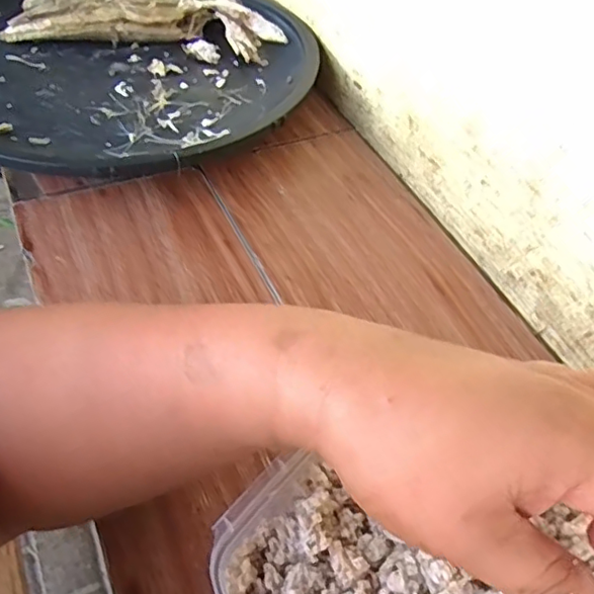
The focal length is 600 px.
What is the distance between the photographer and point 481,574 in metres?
0.193

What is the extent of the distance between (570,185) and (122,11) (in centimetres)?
43.0

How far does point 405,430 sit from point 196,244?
0.284m

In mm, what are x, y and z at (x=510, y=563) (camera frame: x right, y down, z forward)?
(65, 81, 191)

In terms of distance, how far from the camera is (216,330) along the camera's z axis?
9.24 inches

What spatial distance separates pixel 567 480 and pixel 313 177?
14.44 inches

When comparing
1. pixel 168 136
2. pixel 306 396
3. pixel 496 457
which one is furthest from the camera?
pixel 168 136

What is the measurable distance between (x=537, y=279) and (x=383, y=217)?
0.407 ft

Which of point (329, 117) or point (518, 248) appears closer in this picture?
point (518, 248)

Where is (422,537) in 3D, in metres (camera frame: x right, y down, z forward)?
(0.039, 0.075, 0.194)

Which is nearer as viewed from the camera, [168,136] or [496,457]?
[496,457]

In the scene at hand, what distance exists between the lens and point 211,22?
59.8 cm

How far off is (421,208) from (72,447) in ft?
1.131

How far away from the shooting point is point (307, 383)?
0.684ft

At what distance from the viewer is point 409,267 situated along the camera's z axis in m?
0.442

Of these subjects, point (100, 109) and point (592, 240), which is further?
point (100, 109)

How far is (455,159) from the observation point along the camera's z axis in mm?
461

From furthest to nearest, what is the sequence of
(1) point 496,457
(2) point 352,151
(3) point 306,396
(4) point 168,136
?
1. (2) point 352,151
2. (4) point 168,136
3. (3) point 306,396
4. (1) point 496,457

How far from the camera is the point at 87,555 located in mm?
1020

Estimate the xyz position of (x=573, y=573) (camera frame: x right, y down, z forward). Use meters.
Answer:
(0.086, 0.086, 0.197)

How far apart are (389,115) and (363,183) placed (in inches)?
2.47

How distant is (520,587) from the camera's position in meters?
0.193

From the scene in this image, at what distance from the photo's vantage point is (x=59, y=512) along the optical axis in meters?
0.275
